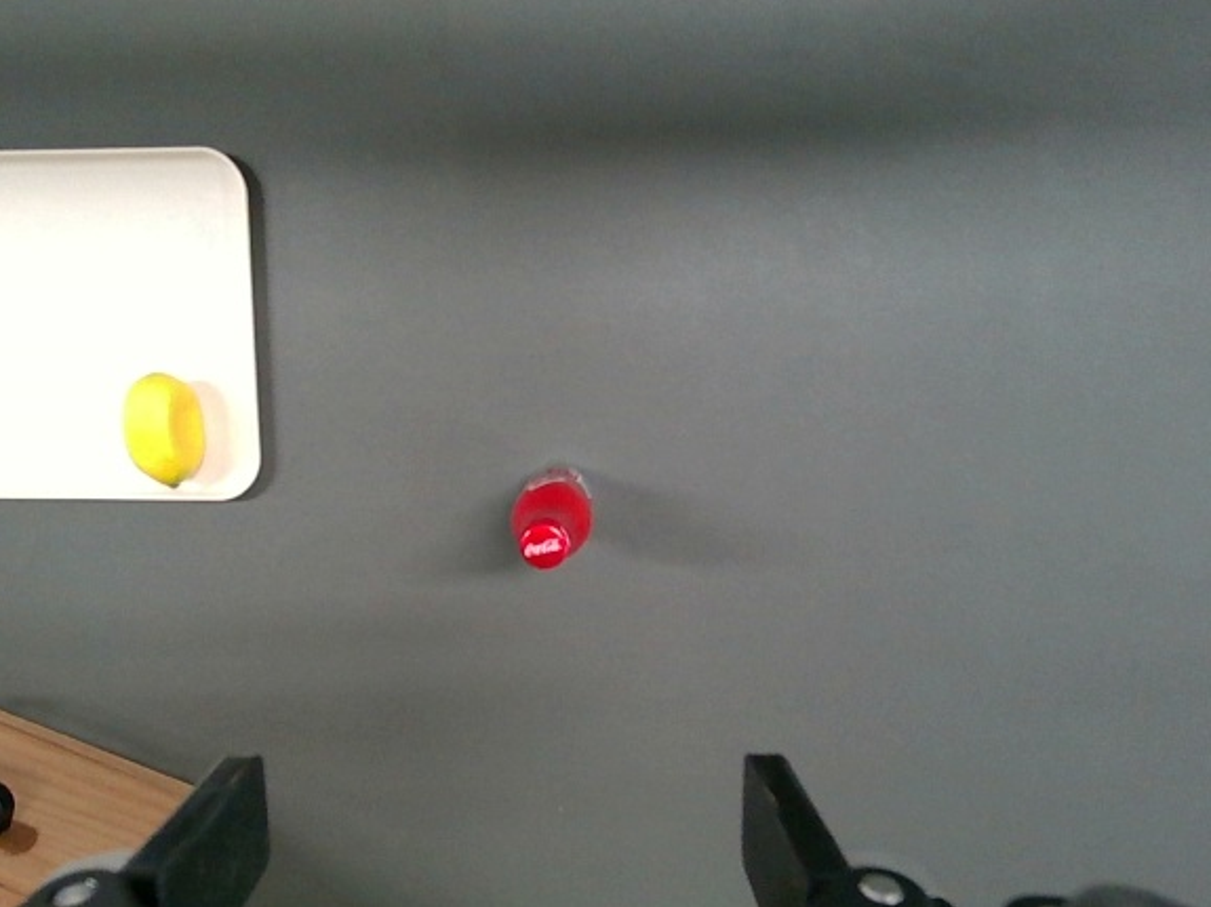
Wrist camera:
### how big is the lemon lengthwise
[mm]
81

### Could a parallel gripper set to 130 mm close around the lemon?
yes

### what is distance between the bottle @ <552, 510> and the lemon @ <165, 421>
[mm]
296

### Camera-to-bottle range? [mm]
526

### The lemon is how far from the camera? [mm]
589

